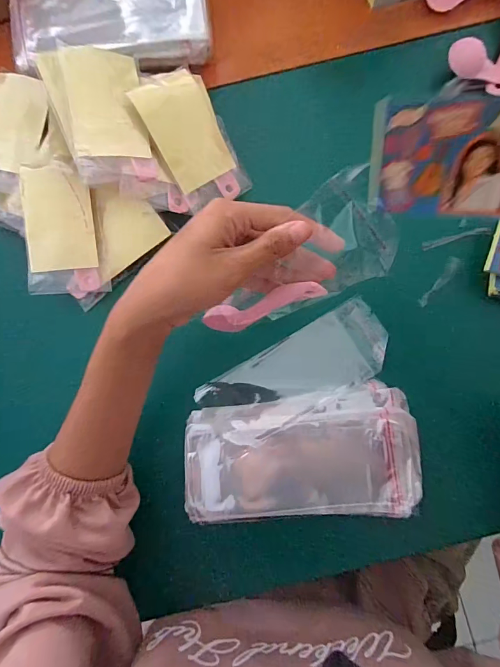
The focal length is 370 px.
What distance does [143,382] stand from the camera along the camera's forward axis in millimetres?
260

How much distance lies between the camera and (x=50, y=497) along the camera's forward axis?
246 mm

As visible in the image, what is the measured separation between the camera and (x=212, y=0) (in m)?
0.382

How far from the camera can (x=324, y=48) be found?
1.258 ft

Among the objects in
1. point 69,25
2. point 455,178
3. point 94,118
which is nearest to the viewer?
point 455,178

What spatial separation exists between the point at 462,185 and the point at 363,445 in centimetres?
21.3

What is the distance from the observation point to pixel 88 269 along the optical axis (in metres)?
0.343

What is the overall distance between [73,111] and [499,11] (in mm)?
434

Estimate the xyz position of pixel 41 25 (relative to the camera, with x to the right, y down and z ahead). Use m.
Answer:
(-0.199, -0.294, 0.349)

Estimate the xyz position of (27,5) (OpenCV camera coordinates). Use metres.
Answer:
(-0.211, -0.311, 0.348)

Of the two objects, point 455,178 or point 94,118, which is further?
point 94,118

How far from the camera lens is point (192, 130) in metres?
0.332

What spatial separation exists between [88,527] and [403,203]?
10.98 inches

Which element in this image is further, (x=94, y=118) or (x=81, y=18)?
(x=81, y=18)

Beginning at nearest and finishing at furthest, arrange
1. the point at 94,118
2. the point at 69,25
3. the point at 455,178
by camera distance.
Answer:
the point at 455,178, the point at 94,118, the point at 69,25

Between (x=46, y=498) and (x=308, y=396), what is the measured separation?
21.8 centimetres

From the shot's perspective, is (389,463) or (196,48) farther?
(196,48)

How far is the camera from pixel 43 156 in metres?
0.336

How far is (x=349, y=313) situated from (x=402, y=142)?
18.3cm

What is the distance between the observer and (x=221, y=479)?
1.035 ft

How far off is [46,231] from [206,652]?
0.371m

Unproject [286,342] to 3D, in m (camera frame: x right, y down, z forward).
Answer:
(0.034, 0.009, 0.351)

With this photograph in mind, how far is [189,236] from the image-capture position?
21.3 cm
